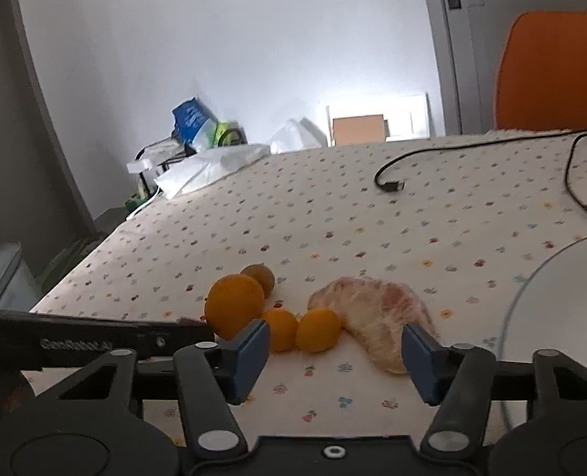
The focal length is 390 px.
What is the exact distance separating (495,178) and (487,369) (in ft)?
1.024

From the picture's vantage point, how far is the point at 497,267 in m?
0.234

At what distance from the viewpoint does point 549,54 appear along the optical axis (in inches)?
19.71

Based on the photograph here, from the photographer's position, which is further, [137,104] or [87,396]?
[137,104]

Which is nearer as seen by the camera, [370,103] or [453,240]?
[453,240]

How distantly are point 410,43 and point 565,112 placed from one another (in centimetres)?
110.7

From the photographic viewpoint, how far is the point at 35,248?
225.1 cm

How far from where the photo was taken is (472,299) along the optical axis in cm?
21.8

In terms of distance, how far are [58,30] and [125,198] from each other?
4.205ft

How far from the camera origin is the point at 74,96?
86.75 inches

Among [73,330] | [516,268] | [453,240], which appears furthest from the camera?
[453,240]

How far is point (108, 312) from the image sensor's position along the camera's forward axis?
31.5 centimetres

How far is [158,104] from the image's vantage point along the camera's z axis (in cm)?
203.6

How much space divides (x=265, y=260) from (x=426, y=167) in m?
0.205

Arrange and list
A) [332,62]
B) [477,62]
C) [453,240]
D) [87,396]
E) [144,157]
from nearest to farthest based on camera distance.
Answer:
[87,396] → [453,240] → [477,62] → [332,62] → [144,157]

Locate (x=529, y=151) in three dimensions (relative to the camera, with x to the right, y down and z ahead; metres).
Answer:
(0.261, -0.098, 0.373)

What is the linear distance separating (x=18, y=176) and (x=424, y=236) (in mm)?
2715

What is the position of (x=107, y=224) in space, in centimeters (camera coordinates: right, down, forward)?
(-131.8, -9.1, 254.8)

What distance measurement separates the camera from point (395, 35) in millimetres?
1444

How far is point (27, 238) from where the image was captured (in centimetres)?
219.8

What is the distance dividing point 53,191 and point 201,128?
4.421 ft

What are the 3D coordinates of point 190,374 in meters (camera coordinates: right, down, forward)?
(-0.023, 0.030, 0.081)
